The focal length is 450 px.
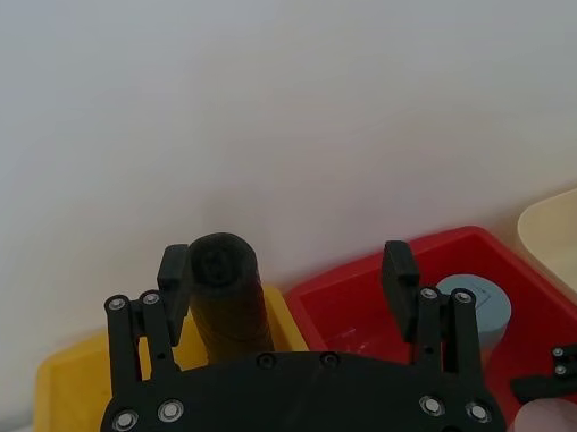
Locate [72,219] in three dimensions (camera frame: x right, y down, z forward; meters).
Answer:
(-0.126, 0.002, 0.255)

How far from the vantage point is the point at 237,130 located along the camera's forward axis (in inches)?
10.04

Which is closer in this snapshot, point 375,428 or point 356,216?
point 375,428

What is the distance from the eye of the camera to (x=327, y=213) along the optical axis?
319mm

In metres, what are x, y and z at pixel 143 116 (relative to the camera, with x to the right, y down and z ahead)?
(-0.075, -0.052, 0.230)

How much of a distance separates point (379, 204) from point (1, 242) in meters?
0.248

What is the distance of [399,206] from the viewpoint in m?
0.344

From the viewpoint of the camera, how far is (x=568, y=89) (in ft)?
1.150

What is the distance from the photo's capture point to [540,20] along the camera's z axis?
0.995 feet

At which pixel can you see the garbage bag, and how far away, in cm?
(226, 295), 22.6 cm

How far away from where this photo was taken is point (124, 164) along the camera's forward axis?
0.803ft

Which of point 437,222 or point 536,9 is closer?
point 536,9

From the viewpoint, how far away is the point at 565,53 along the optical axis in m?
0.329

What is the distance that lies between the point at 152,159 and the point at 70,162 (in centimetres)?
4.3

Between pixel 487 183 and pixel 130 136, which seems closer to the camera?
pixel 130 136

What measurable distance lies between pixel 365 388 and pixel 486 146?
0.940 ft

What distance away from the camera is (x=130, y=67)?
0.700 feet

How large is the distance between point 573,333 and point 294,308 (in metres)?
0.193
